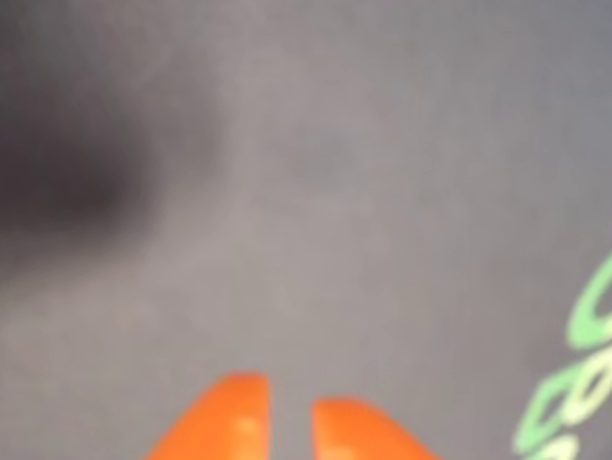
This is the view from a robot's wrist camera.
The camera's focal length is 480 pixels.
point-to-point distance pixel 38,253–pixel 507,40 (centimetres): 17.4
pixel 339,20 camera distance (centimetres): 14.0
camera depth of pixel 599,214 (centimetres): 28.1
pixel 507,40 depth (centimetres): 18.1
